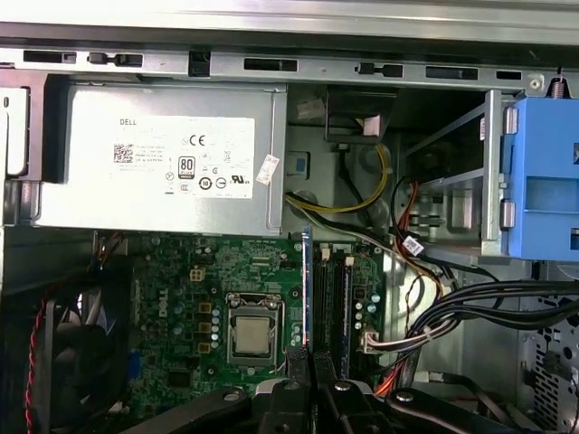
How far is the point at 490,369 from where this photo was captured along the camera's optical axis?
0.34 meters

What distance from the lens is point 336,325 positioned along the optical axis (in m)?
0.32

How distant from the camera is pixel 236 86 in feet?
0.61

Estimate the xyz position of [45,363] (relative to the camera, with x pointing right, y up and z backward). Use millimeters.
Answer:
(-127, -75, -186)

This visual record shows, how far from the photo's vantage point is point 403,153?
33.1 centimetres

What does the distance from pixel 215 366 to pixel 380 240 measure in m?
0.19

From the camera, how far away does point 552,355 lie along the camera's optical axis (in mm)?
314

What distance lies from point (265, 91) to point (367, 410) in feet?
0.51

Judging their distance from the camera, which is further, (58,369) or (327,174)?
(327,174)

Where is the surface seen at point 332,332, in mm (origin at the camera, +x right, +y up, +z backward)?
(40, -100, -321)

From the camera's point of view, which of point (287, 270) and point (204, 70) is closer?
point (204, 70)

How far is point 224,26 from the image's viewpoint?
6.76 inches

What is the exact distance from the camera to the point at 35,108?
0.18 meters

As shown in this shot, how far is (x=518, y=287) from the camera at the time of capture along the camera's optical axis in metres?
0.24

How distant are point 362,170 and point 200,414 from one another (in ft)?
0.92

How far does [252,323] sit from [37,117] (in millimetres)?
226

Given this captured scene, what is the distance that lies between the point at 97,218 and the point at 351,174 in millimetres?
224

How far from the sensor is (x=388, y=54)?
0.584ft

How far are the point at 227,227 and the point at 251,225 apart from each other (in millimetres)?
13

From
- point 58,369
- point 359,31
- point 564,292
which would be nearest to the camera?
point 359,31

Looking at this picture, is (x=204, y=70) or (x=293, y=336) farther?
(x=293, y=336)

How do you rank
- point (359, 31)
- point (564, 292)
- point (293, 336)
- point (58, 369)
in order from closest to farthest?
point (359, 31), point (58, 369), point (564, 292), point (293, 336)

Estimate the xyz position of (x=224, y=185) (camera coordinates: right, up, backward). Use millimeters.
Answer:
(-33, 18, -189)
